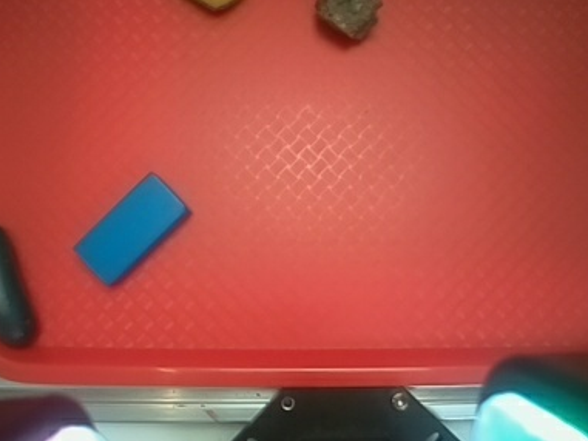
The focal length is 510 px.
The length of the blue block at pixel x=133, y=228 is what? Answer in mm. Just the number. 68
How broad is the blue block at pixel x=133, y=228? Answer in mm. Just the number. 34
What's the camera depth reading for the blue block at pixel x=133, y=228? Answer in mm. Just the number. 301
